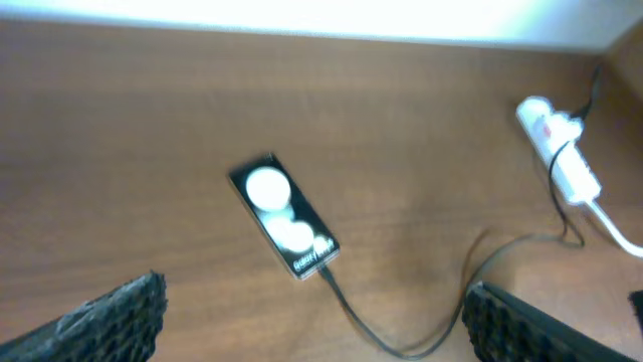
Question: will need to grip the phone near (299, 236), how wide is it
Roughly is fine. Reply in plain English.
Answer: I'd put it at 70 mm.

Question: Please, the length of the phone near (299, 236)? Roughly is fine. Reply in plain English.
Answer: It's 166 mm long.

